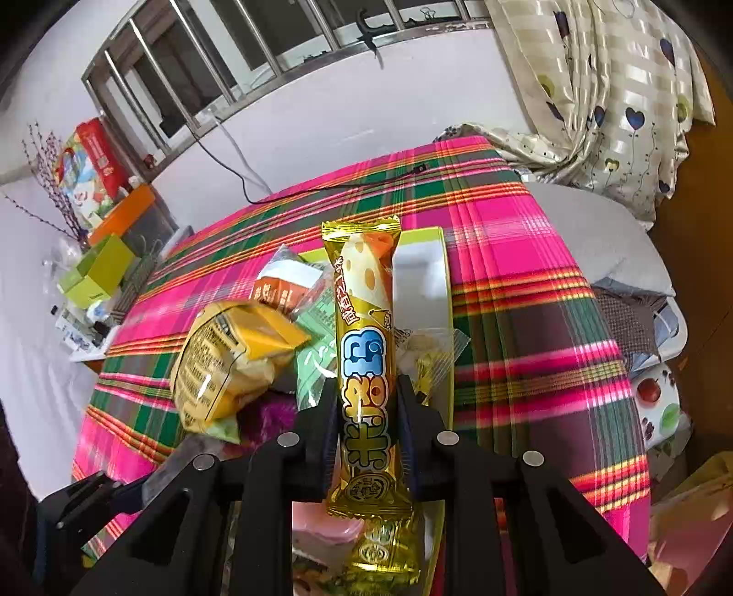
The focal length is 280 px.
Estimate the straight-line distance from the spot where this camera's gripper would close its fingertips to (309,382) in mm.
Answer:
29

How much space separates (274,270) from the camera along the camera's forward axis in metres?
0.200

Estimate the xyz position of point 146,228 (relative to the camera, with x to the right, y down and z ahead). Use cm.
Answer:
(-66.6, -25.6, 63.8)

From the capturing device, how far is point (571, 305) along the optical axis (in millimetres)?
152

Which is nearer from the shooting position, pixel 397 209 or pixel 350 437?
pixel 350 437

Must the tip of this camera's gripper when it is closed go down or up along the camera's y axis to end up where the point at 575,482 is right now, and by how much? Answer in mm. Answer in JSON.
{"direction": "down", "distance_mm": 48}

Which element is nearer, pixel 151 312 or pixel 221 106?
pixel 151 312

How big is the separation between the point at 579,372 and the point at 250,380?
7.04 inches

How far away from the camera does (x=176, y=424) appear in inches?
8.48

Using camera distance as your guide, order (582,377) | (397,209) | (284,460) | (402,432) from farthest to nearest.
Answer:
(397,209) > (582,377) > (402,432) > (284,460)

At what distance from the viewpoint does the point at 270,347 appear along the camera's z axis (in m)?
0.130

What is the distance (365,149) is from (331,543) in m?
0.666

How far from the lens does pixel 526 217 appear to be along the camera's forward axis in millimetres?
218

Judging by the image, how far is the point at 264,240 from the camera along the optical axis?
373mm

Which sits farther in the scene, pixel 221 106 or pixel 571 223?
pixel 221 106

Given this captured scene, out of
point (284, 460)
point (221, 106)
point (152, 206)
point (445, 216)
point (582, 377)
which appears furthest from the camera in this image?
point (152, 206)

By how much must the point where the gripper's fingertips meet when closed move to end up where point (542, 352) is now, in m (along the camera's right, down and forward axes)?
(0.105, -0.012, 0.014)

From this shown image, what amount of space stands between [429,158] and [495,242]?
222 millimetres

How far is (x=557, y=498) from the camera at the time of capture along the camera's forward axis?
4.8 centimetres

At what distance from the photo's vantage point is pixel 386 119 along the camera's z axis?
50.1cm

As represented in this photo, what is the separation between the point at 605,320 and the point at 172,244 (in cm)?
95.8

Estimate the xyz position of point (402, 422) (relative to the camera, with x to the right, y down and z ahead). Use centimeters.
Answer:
(1.3, 3.8, 9.2)

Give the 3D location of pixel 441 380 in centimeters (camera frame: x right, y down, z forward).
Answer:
(3.7, 3.3, 13.1)

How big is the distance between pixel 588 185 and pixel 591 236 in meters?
0.201

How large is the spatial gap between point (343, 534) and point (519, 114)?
0.716 m

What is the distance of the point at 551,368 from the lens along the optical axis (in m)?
0.135

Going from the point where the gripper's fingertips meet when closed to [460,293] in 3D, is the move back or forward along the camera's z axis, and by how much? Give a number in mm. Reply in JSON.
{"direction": "forward", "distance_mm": 65}
